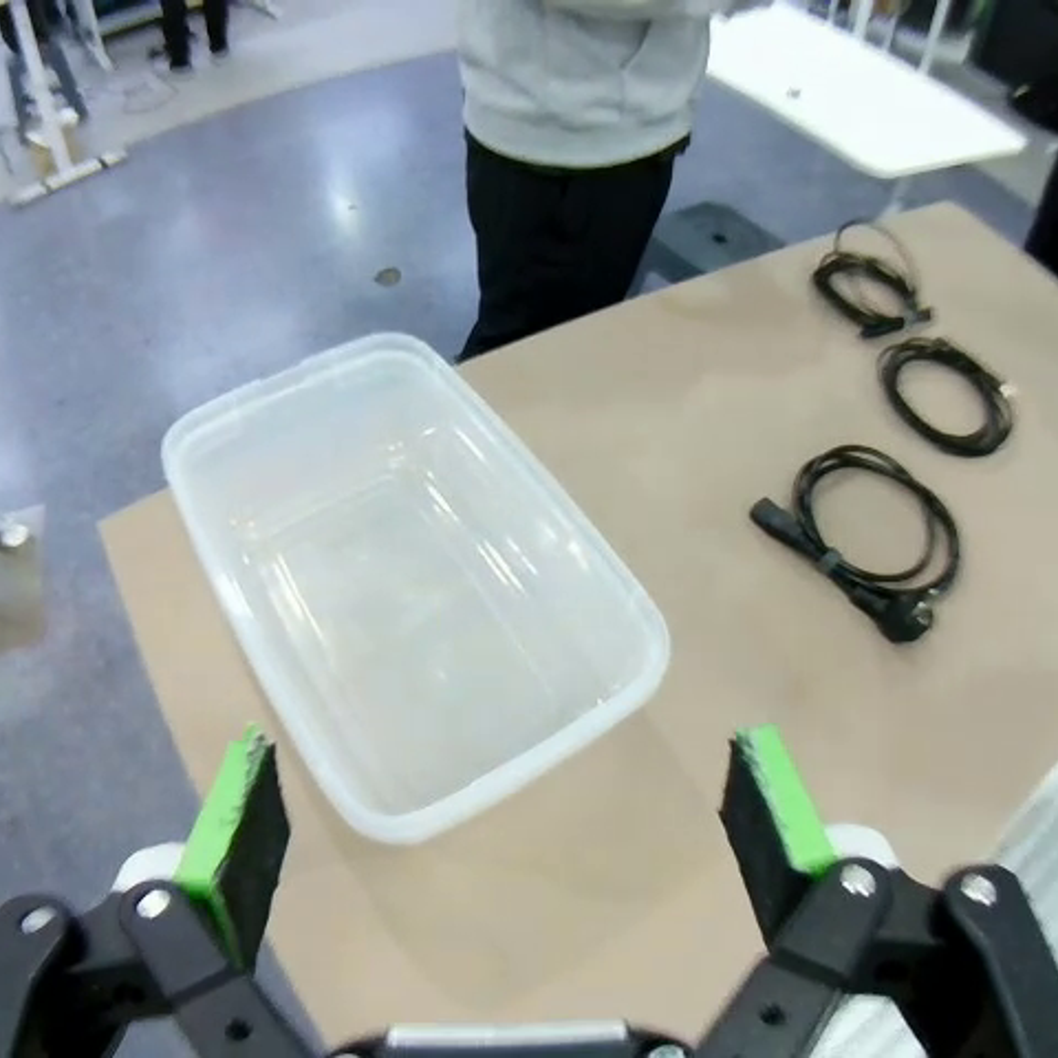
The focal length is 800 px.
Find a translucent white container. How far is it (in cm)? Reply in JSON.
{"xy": [446, 633], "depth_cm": 56.2}
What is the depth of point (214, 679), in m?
0.541
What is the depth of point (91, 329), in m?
2.060
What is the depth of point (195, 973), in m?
0.081
